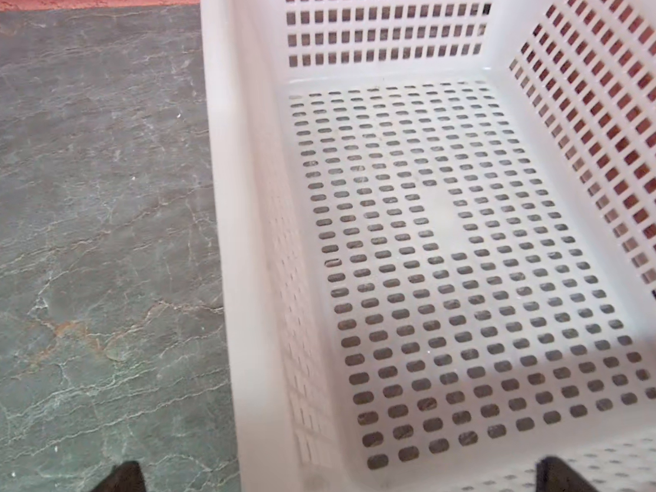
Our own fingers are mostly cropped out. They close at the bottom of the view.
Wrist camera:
[request] How far in front of the end effector tip, along its axis, is the white basket seen at (555,243)?
[reply] 6.9 inches
[request] Would the gripper have to move left or right to meet the white basket seen at (555,243)?
[reply] right
